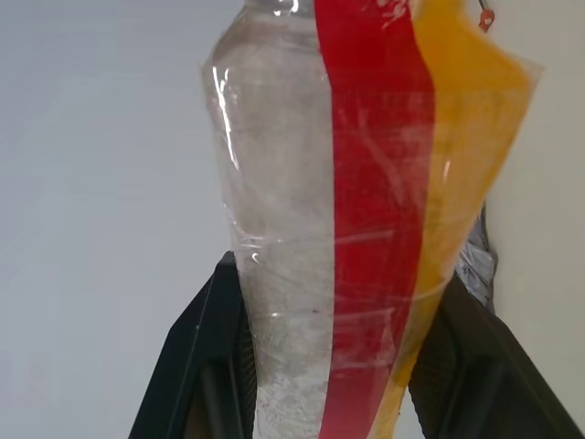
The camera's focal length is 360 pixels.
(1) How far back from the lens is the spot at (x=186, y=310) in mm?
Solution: Looks like 66 mm.
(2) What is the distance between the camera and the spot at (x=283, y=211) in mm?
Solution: The depth is 61 mm.
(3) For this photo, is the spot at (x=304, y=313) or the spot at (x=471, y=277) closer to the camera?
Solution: Looks like the spot at (x=304, y=313).
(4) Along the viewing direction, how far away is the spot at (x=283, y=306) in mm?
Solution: Roughly 66 mm from the viewpoint.
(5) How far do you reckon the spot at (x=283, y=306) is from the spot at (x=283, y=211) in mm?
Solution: That's roughly 18 mm.
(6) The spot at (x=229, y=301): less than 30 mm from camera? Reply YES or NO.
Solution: NO
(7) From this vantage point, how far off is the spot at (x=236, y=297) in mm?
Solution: Close to 67 mm.
